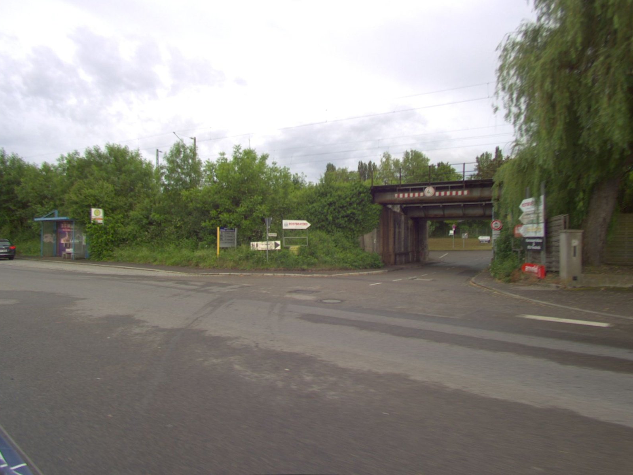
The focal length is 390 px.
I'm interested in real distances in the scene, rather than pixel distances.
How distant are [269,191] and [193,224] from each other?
494 centimetres

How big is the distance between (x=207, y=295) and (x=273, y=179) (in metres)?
12.7

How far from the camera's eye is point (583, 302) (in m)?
9.74

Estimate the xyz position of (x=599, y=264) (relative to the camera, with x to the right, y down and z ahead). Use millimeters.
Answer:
(9488, 881, 13680)

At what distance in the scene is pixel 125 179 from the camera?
2832 cm

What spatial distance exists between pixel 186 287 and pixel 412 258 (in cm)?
2749

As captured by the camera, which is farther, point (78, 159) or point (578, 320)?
point (78, 159)

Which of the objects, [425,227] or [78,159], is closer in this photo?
[78,159]

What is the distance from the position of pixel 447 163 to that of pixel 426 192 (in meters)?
47.7

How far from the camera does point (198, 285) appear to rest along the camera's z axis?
12.2 m

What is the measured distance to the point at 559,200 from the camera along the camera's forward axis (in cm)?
1413

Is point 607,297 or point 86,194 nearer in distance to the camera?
point 607,297

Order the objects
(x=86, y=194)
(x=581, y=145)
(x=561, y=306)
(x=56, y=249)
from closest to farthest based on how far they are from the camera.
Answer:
(x=561, y=306), (x=581, y=145), (x=86, y=194), (x=56, y=249)

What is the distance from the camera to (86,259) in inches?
1044

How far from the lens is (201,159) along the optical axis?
26775 mm

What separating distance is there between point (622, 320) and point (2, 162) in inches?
1777

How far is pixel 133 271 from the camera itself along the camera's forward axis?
1871 cm

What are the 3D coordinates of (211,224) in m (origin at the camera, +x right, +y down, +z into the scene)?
(-5.89, -0.72, 21.85)

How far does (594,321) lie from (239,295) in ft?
24.8

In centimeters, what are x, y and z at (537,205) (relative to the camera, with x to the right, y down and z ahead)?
(772, -109, 1420)

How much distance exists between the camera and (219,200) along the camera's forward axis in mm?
22544

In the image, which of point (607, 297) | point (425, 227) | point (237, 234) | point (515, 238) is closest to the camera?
point (607, 297)

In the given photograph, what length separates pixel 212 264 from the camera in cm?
2025
